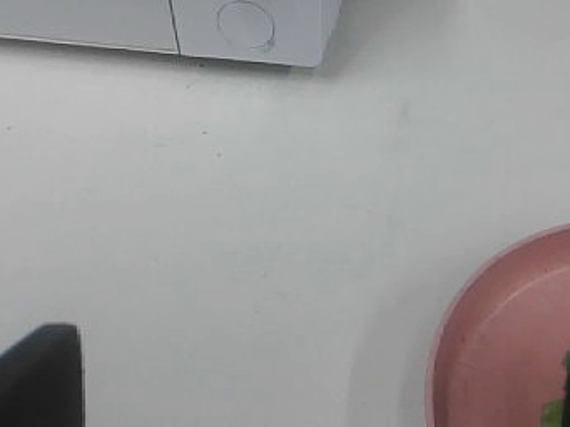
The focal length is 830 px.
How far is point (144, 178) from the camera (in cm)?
47.0
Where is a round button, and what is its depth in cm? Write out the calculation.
Location: (248, 25)
Edge pixels: (219, 26), (273, 26)
Apparent size = 273 - 219 = 54 px
Actual size ≈ 3.3 cm
Depth = focal length × actual size / apparent size = 830 × 3.3 / 54 = 50.7 cm
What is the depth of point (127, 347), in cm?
39.4
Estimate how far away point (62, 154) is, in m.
0.484
